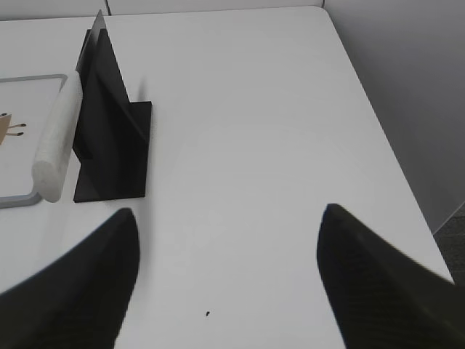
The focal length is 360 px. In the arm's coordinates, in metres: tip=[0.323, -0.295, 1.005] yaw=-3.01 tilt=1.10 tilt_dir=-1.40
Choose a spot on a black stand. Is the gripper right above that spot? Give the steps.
Black stand: at (112, 138)
Spot straight below the gripper: below the picture
Error right in the picture ~ -0.137 m
Error up in the picture ~ 0.208 m
Picture right, in the arm's axes = (cos(yaw), sin(yaw)) = (cos(-3.01), sin(-3.01)) = (-0.991, -0.131)
Picture up, in the arm's axes = (-sin(yaw), cos(yaw)) = (0.131, -0.991)
Move = error right * picture right + error up * picture up = -0.137 * (-0.991, -0.131) + 0.208 * (0.131, -0.991) = (0.163, -0.188) m
Target = tip + move = (0.323, -0.295) + (0.163, -0.188) = (0.486, -0.483) m
Distance to move = sqrt(0.163**2 + (-0.188)**2) = 0.249 m
Lined up (within 0.02 m)? 0.249 >= 0.02, so no
